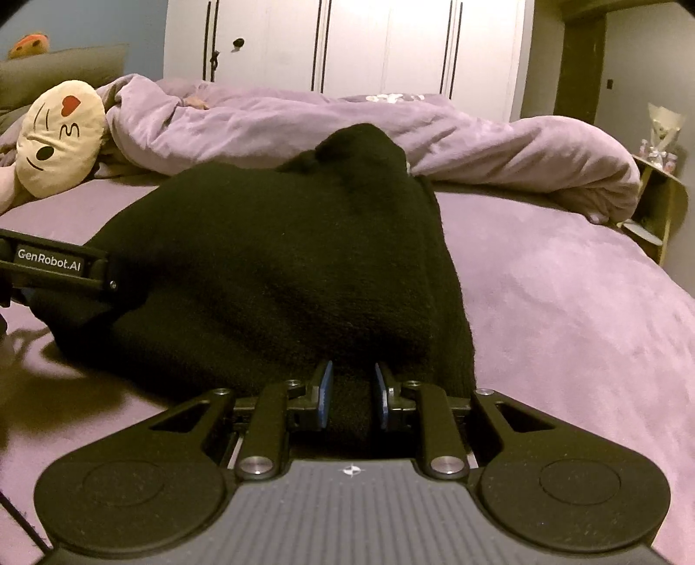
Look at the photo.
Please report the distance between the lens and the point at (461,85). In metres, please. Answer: ~1.597 m
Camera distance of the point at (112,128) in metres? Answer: ~0.495 m
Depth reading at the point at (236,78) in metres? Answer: ~1.727 m
